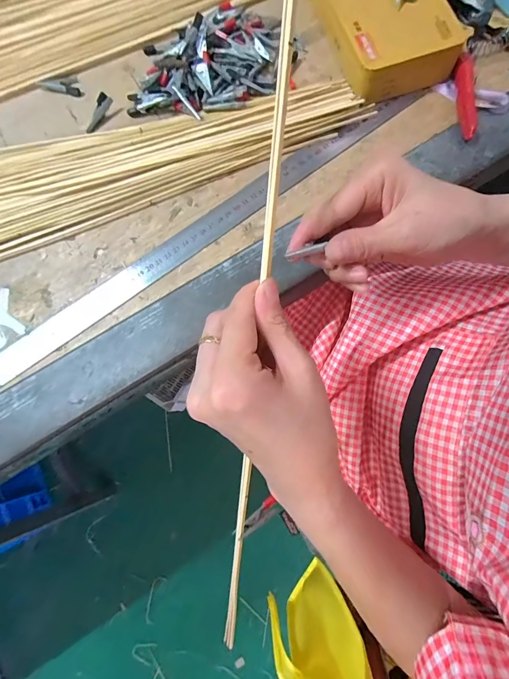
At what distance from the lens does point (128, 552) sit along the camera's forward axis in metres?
0.909

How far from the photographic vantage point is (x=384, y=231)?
19.6 cm

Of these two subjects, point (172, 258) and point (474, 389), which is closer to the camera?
point (474, 389)

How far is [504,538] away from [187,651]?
961 mm

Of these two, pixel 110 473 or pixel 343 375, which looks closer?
pixel 343 375

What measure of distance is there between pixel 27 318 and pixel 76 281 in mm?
53

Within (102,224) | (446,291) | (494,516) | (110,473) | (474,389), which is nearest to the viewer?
(494,516)

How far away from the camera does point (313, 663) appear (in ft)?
1.014

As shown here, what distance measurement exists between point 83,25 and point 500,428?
55.9 centimetres

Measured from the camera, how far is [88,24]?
379 millimetres

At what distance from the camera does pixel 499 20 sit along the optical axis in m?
0.288

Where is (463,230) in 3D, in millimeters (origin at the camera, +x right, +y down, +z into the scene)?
(134, -70, 188)

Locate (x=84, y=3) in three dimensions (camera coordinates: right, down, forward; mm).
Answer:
(-177, -367, 380)

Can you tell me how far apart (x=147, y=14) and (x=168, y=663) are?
47.75 inches

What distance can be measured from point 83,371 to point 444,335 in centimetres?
33.6

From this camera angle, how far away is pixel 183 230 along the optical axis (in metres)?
0.328

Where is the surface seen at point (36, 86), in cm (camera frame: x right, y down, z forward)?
(-22.2, -26.9, 38.1)

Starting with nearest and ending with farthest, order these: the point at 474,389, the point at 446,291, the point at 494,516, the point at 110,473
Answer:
1. the point at 494,516
2. the point at 474,389
3. the point at 446,291
4. the point at 110,473

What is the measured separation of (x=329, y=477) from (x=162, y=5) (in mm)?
507

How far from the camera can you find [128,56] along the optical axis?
1.224ft

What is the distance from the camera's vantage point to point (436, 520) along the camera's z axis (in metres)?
0.296

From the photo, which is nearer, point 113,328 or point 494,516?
point 494,516

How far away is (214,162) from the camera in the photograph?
332 millimetres
